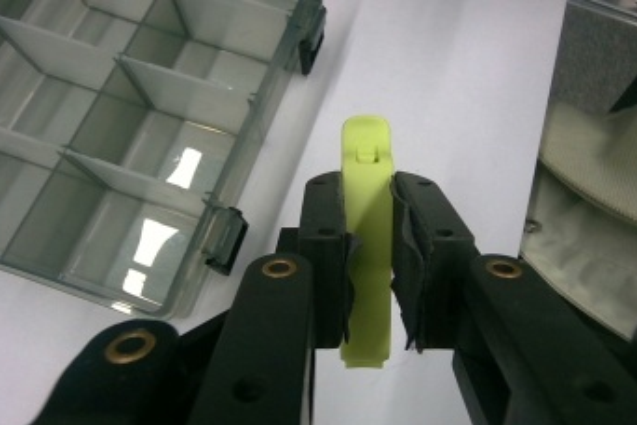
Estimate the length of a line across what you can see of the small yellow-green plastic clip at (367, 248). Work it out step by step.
Real size ≈ 6.1 cm
Edge pixels: (367, 116), (367, 366)
Size in the image = 366 − 116 = 250 px
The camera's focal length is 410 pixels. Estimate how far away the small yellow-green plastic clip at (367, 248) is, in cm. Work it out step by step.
Distance from the camera = focal length × real size / size in the image = 410 × 6.1 / 250 = 10.0 cm
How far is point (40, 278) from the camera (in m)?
0.151
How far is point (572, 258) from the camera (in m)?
0.256
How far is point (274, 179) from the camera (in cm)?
21.0
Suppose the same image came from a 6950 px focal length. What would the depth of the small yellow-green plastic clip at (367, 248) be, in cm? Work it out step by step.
Distance from the camera = focal length × real size / size in the image = 6950 × 6.1 / 250 = 169.6 cm
